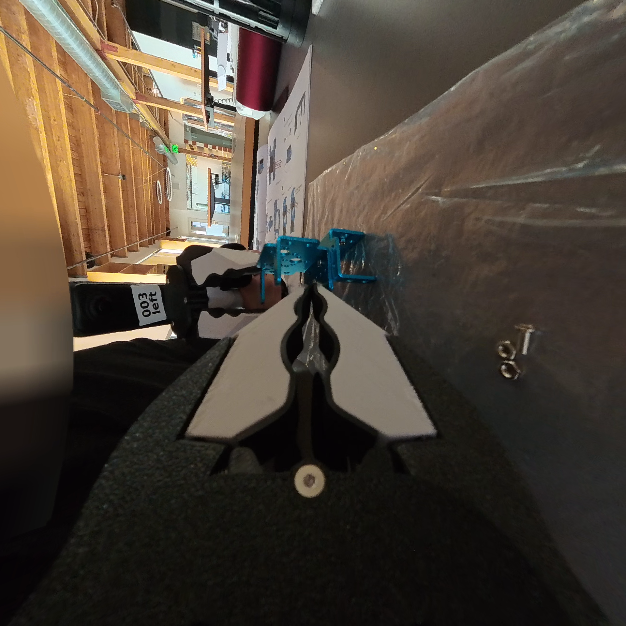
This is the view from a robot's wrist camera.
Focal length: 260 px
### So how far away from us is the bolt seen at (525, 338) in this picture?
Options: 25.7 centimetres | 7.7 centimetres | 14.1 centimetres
7.7 centimetres

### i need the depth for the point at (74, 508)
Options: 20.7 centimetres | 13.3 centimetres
20.7 centimetres

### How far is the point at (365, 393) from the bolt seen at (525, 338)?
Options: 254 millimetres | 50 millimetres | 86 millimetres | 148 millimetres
50 millimetres

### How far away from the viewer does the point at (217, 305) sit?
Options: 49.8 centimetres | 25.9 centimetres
25.9 centimetres

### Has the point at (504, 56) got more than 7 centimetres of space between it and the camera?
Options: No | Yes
Yes

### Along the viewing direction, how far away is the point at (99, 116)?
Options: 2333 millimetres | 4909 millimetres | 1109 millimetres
4909 millimetres

